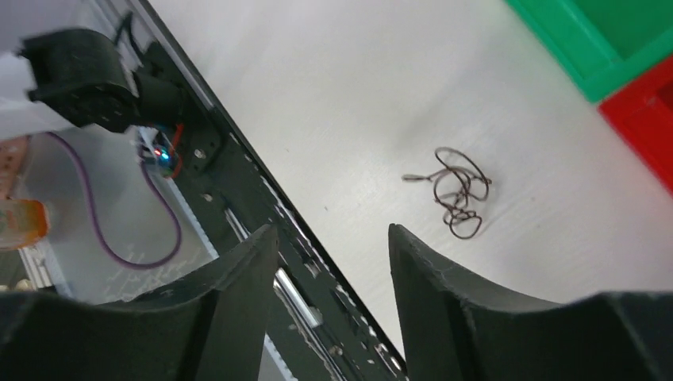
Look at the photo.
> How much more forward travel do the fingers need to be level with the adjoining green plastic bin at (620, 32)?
Around 14.1 centimetres to go.
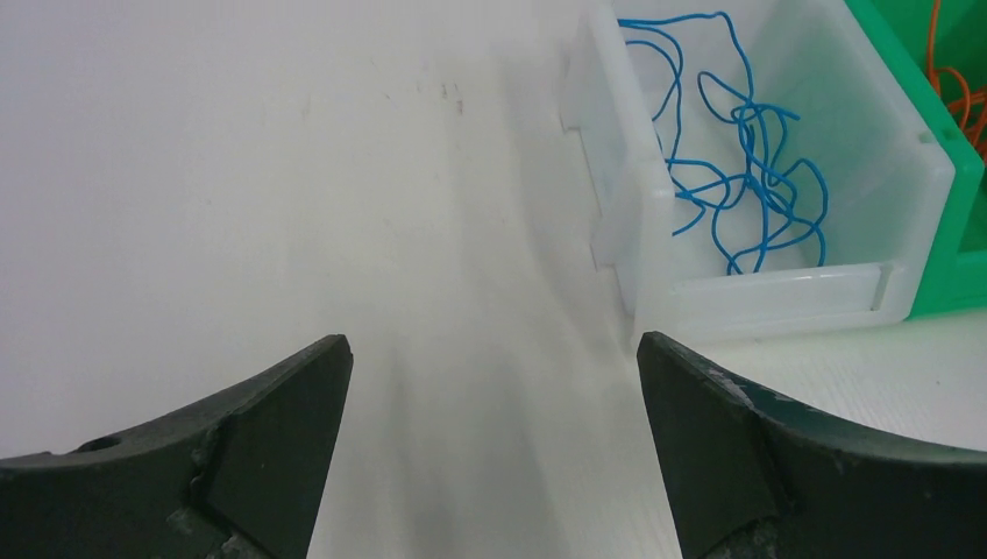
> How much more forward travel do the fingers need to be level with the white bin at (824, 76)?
Around 14.0 centimetres to go.
